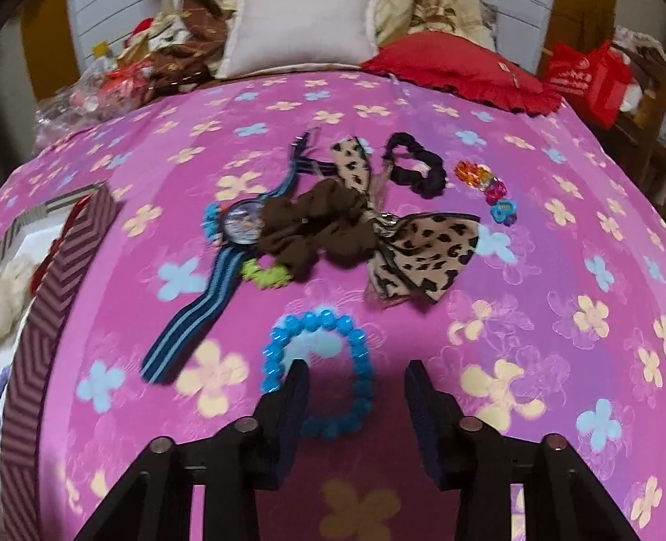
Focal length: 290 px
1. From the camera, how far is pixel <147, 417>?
It's about 0.122 m away.
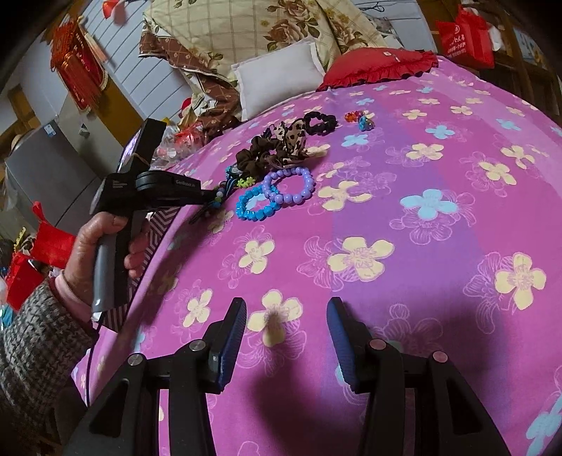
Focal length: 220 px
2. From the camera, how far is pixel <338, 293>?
It's about 0.133 m away.
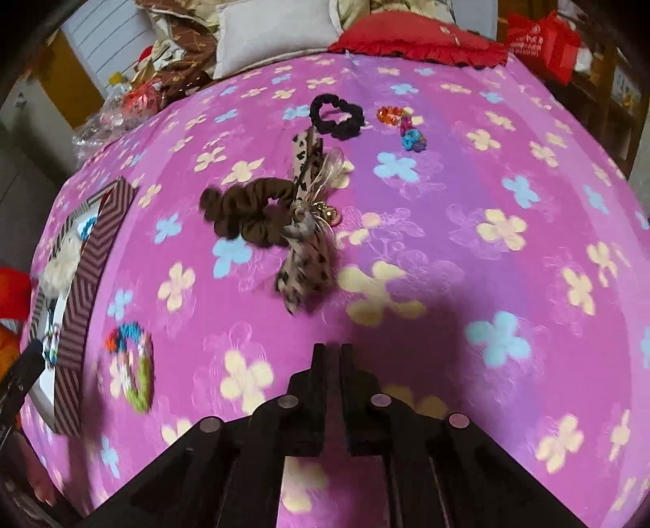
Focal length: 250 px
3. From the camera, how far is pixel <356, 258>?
It's about 0.156 m away.
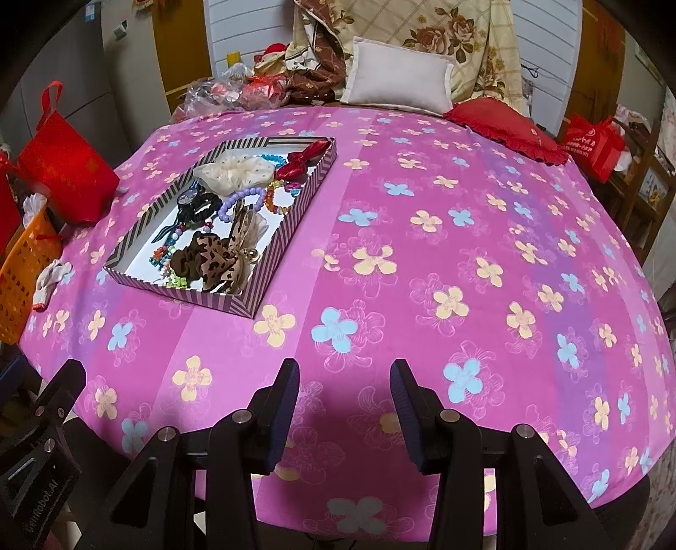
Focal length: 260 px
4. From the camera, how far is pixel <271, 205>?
It's about 0.307 m away.
